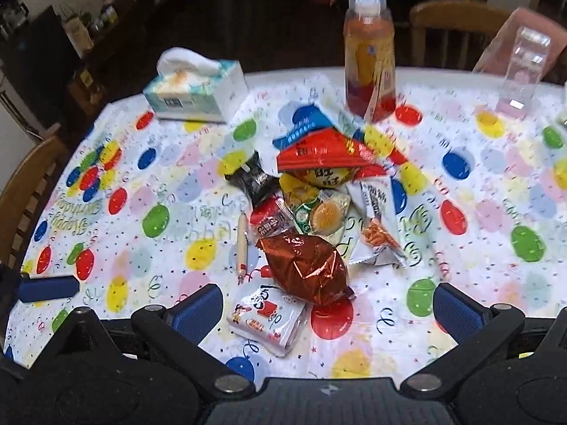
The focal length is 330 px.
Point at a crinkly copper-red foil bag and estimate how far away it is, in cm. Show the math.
Position in the image: (306, 265)
Endpoints: (289, 231), (326, 304)
Apparent span = sqrt((326 - 289)^2 + (304 - 231)^2) = 82 px
True span ≈ 7.4 cm
Distance from the camera = focal length * true span / apparent span = 330 * 7.4 / 82 = 29.8 cm
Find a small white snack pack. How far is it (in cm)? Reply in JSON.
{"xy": [269, 317], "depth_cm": 30.3}
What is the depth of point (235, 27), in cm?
210.8
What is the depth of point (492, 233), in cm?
34.8
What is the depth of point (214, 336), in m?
0.325
